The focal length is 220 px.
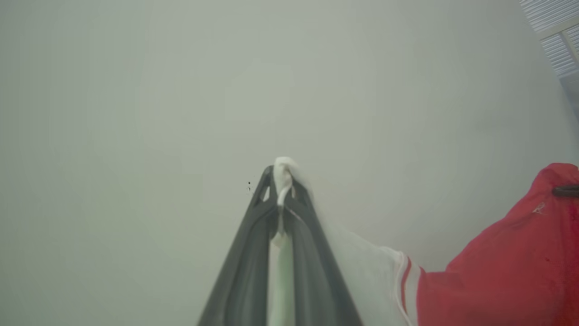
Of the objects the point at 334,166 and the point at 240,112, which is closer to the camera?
the point at 240,112

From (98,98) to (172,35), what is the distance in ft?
0.588

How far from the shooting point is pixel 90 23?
0.398 meters

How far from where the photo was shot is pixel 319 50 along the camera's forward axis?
444 millimetres

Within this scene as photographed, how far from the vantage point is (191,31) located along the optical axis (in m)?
0.420

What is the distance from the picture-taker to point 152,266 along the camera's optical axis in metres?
0.387

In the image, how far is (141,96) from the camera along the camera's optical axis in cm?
40.2

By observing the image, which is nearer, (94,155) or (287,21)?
(94,155)

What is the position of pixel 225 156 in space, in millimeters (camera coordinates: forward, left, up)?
(415, 120, -3)

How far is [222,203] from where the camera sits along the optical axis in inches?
16.38

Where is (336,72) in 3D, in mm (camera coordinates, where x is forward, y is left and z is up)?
(443, -93, 165)

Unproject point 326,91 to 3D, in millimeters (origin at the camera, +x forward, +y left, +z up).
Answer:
(440, -73, 126)

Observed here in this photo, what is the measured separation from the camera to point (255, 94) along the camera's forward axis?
1.399 feet

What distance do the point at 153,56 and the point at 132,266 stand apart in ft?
1.269

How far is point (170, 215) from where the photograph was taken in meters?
0.398

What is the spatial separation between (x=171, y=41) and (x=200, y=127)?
6.91 inches

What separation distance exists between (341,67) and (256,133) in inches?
8.50

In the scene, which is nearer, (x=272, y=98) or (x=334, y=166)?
(x=272, y=98)

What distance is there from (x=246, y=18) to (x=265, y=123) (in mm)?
216

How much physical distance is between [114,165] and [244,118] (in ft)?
0.821

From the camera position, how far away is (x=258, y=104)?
42.5 cm
